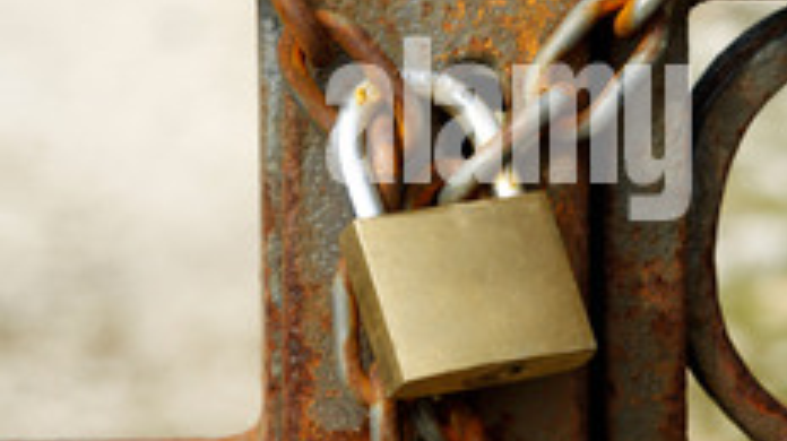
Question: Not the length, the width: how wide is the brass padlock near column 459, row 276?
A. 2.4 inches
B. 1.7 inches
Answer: B

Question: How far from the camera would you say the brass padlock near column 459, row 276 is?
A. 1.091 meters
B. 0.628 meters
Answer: B

